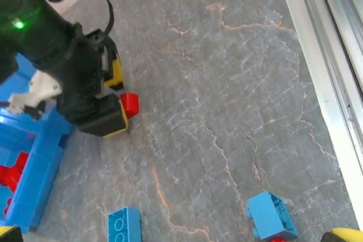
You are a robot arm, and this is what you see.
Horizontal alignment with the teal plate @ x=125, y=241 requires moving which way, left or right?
Pretty sure it's left.
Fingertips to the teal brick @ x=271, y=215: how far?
Around 15.3 centimetres, I'd say.
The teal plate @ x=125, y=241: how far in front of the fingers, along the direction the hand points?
Approx. 16.4 centimetres.
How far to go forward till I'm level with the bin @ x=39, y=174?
Roughly 30.7 centimetres ahead of the tips.
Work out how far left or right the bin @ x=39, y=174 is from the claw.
19.7 centimetres to the left, approximately.
